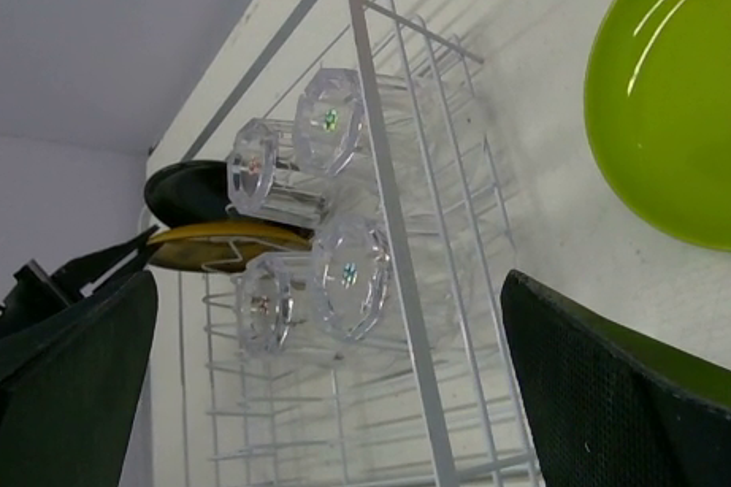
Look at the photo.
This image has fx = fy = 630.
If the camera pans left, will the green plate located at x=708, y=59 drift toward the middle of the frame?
No.

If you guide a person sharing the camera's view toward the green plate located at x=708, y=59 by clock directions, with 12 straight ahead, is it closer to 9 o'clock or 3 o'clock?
3 o'clock.

